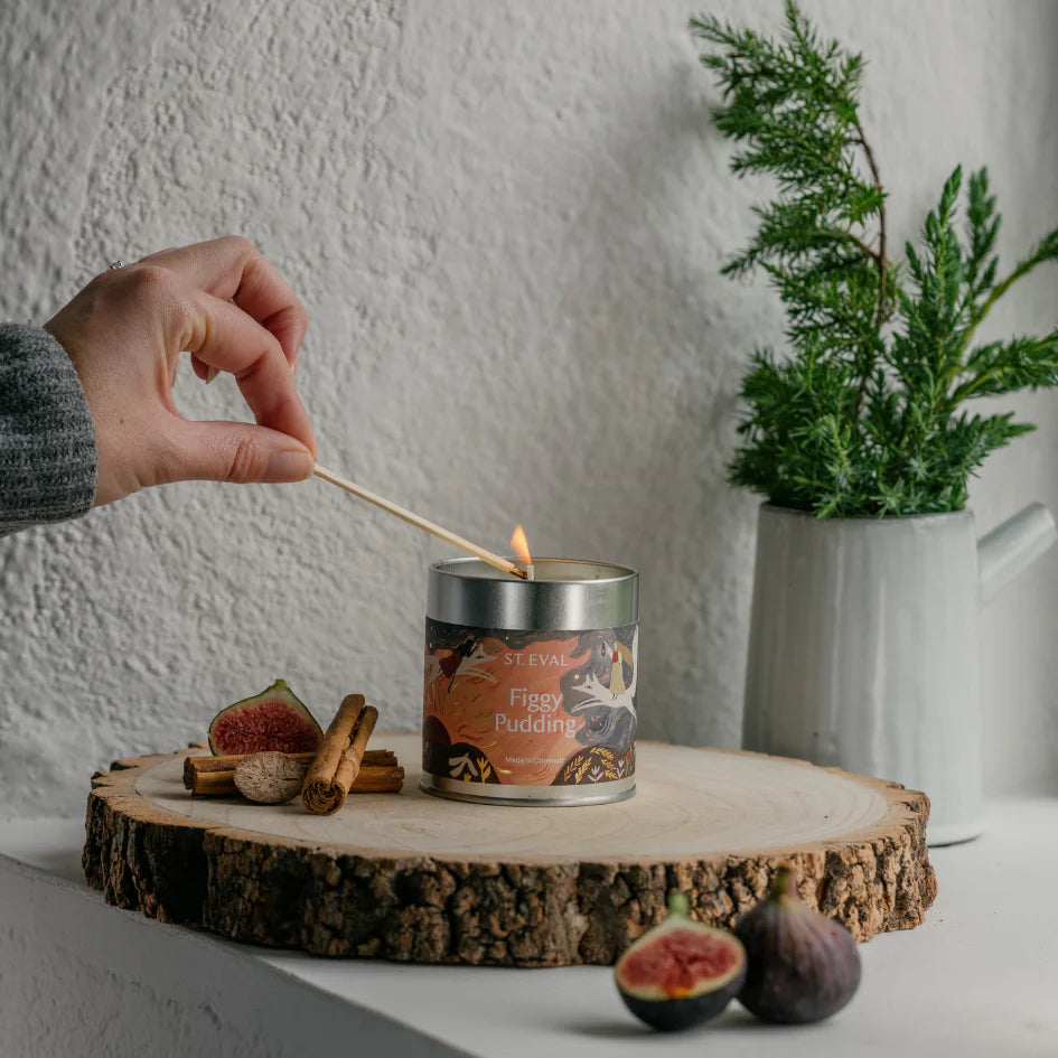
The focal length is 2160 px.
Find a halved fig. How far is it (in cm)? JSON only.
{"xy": [680, 971], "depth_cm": 66.6}
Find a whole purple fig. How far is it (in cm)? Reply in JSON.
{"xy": [795, 957], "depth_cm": 67.0}
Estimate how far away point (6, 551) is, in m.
0.908
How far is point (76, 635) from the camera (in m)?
0.923
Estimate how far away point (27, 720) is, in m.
0.916
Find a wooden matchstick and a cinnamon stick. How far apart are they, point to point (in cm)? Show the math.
Wooden matchstick: at (422, 523), depth ≈ 80.5 cm
Cinnamon stick: at (361, 786), depth ≈ 81.4 cm
Gap across the image ≈ 10.2 cm
Depth gap = 81.4 - 80.5 = 0.9 cm
Total distance = √(gap across the image² + depth gap²) = √(10.2² + 0.9²) = 10.2 cm
